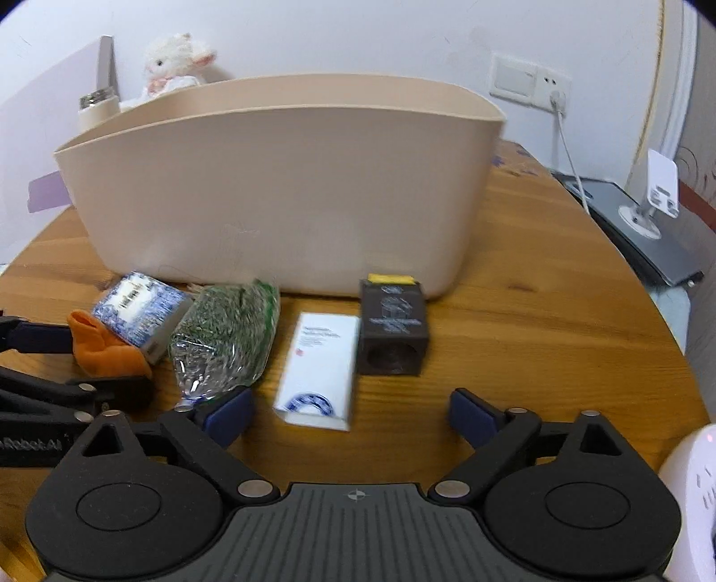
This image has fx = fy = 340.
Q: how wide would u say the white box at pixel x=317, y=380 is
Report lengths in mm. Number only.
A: 33
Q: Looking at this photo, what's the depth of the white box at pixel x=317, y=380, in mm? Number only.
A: 151
